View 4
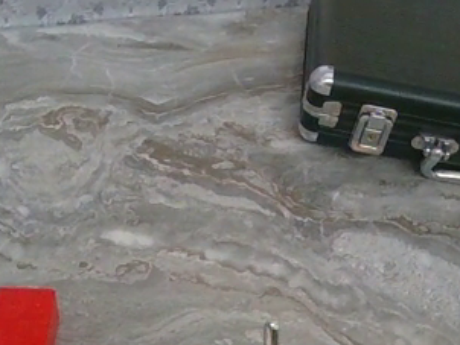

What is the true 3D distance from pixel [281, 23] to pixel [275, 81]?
~100 mm
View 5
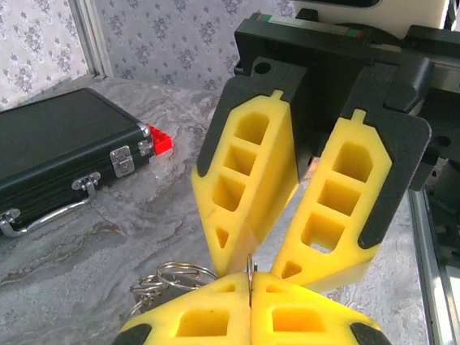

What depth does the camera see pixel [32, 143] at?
~411 mm
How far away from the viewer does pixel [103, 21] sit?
~769 mm
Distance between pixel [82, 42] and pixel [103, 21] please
~75 mm
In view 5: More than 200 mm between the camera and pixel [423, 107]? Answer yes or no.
No
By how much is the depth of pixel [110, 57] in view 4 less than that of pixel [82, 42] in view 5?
258 mm
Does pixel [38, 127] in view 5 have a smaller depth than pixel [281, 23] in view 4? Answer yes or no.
Yes
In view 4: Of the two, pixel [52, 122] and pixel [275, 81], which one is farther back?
Pixel [275, 81]
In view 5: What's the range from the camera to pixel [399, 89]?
~92 mm
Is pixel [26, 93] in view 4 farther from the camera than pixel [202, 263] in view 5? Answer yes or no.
Yes
